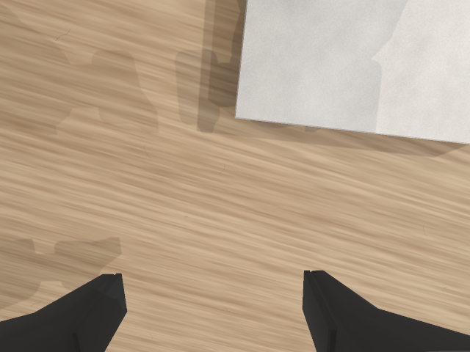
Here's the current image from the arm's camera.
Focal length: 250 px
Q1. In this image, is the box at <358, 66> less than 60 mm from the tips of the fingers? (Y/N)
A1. N.

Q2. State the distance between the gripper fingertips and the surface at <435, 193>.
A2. About 209 mm.

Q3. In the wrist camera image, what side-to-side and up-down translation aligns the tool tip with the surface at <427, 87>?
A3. Right 129 mm, up 80 mm.

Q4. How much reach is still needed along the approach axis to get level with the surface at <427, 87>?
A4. About 89 mm.

